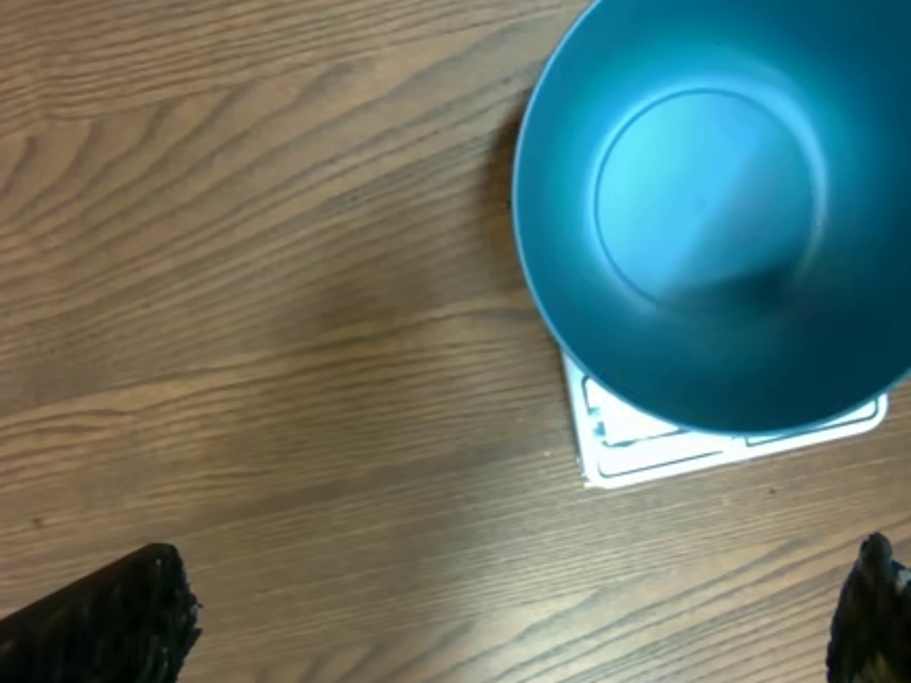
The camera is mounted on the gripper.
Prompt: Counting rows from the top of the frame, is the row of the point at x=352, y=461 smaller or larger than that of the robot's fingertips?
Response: smaller

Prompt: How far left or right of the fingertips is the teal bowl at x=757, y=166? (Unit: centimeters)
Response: 9.9 centimeters to the right

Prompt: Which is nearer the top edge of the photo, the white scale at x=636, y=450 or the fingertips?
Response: the white scale at x=636, y=450

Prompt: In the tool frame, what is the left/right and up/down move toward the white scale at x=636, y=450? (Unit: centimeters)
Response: 5.4 centimeters to the right, 11.8 centimeters down

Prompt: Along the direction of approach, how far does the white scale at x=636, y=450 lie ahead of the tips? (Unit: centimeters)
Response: 20.1 centimeters

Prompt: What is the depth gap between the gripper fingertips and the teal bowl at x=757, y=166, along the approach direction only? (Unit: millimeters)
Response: 220 millimeters

